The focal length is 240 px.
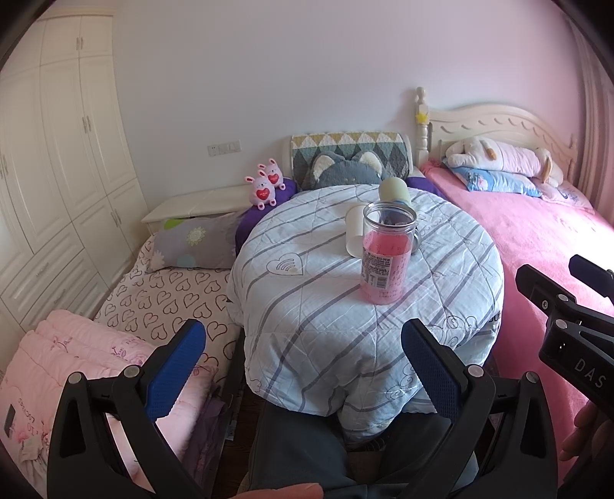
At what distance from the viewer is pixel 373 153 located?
115.0 cm

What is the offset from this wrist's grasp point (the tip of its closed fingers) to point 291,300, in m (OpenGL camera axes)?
(-0.015, -0.037, -0.219)

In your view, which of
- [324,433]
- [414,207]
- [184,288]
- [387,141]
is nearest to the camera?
[324,433]

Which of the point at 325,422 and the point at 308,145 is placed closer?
the point at 325,422

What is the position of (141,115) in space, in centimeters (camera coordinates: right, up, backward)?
(-128.1, 109.4, -132.5)

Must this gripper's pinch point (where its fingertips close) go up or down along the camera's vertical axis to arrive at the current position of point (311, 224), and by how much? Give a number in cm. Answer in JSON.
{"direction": "up", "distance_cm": 9.7}

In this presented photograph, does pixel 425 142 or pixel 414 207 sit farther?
pixel 425 142

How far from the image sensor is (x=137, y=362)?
0.51 meters

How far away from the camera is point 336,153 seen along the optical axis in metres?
1.22

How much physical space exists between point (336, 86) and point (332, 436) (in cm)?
156.2

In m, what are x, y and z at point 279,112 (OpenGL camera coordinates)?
(-0.138, 0.875, -1.294)

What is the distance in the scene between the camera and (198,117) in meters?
1.35

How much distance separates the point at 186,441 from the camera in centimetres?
39.0

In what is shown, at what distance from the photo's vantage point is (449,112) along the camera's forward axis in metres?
1.05

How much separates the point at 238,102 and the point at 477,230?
1.49m

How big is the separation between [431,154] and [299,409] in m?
1.51

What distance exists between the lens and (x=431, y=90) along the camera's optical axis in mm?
1032

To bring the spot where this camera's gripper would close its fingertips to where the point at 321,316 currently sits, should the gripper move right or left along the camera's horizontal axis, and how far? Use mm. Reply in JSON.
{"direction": "right", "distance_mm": 27}

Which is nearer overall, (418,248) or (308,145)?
(418,248)

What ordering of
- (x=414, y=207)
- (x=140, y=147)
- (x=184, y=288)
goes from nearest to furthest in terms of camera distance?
(x=414, y=207) < (x=184, y=288) < (x=140, y=147)

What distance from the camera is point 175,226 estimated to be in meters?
1.26

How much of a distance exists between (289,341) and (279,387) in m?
0.10

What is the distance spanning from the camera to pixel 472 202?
0.85 metres

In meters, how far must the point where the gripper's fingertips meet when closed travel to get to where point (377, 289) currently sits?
0.20

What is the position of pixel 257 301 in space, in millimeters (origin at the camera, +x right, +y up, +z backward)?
(-72, -81, -377)

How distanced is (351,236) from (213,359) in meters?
0.65

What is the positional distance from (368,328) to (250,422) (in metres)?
0.81
